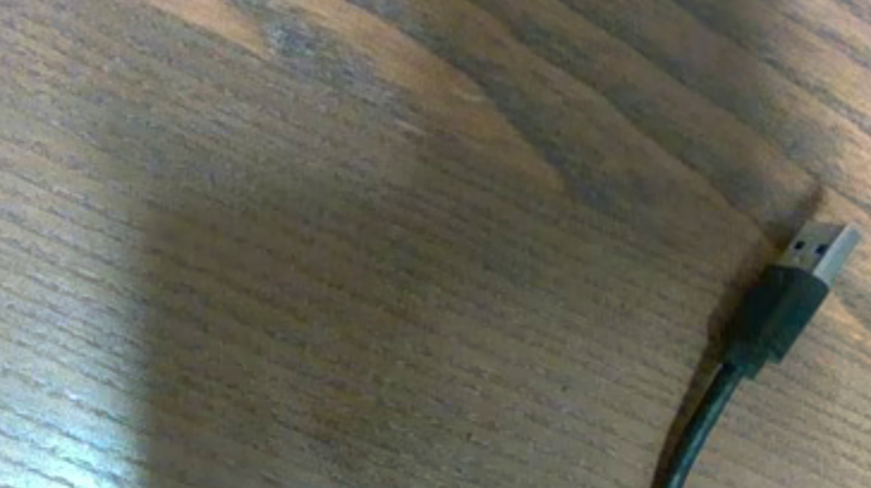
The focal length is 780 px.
the small USB plug near (790, 290) breadth (inches)	0.5
max dimension of the small USB plug near (790, 290) (inches)	1.4
the small USB plug near (790, 290) camera depth (inches)	6.1
